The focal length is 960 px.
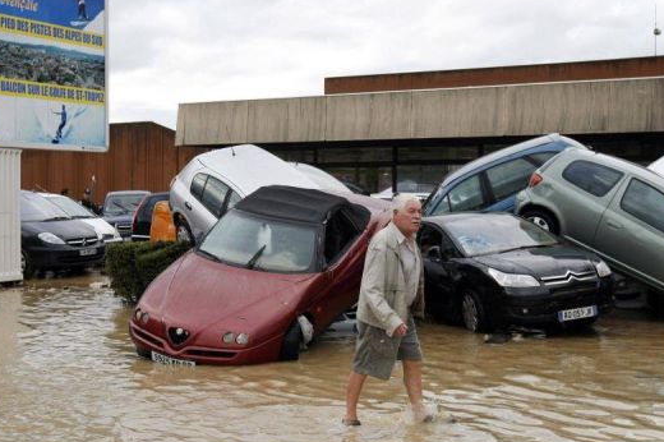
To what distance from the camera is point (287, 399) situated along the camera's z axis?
321 inches

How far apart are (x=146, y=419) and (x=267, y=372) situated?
1967 mm

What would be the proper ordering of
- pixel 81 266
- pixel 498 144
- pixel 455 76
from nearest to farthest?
1. pixel 81 266
2. pixel 498 144
3. pixel 455 76

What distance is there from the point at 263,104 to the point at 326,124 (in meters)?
2.33

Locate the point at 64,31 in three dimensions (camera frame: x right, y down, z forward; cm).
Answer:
(-497, -352, 1786)

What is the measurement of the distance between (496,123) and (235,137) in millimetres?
8348

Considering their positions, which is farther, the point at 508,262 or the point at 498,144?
the point at 498,144

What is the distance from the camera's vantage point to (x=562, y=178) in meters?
13.4

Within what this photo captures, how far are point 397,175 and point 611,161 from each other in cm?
1350

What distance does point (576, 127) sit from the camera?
22694 mm

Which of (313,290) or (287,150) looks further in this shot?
(287,150)

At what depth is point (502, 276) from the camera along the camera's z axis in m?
11.1

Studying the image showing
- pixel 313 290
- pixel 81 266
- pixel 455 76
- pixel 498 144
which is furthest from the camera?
pixel 455 76

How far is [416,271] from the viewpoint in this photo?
7.03 metres

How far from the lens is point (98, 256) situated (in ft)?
62.2

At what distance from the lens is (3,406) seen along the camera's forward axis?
26.1 ft

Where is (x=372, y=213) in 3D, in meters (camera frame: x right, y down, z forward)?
(0.49, -0.09, 11.70)

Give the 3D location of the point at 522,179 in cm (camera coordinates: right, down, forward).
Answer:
(294, -64, 1483)

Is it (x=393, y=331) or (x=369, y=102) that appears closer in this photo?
(x=393, y=331)

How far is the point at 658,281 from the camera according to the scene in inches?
491

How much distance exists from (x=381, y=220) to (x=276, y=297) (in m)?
2.28

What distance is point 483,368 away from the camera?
949 cm

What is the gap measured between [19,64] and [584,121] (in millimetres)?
12727
